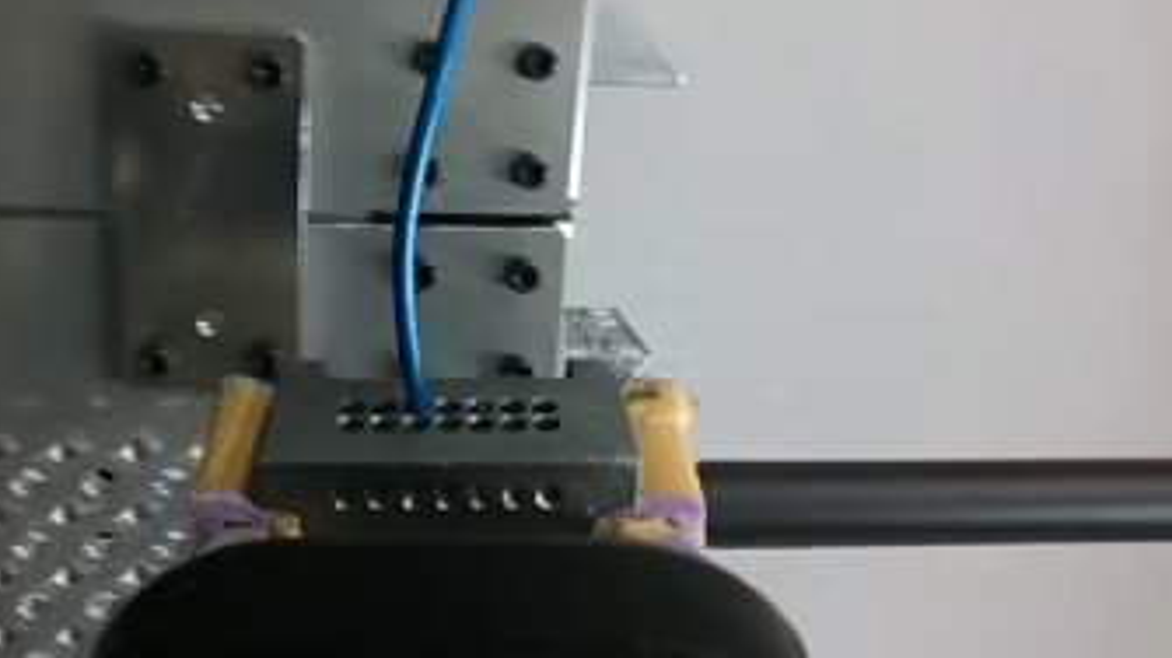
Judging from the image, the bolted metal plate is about 9.7 centimeters long.
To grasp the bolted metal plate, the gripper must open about 5.2 centimeters.
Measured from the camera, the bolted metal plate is 28.4 centimeters away.
